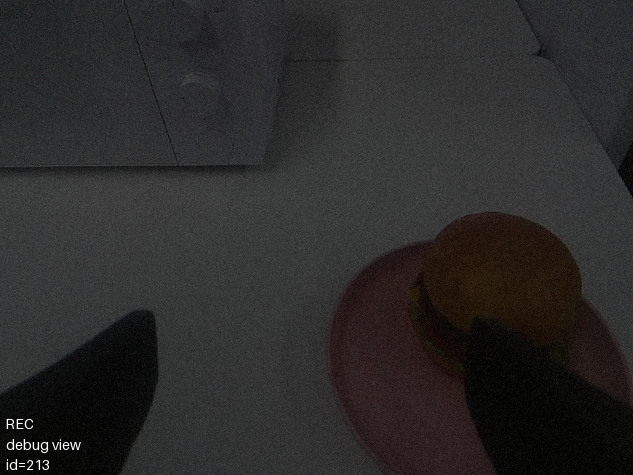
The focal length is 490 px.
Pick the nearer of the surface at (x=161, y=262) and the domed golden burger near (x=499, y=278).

The domed golden burger near (x=499, y=278).

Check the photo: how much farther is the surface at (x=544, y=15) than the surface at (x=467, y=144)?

6.1 inches.

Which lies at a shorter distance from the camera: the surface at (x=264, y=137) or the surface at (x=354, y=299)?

The surface at (x=354, y=299).

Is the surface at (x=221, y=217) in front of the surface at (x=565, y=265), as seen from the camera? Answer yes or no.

No.

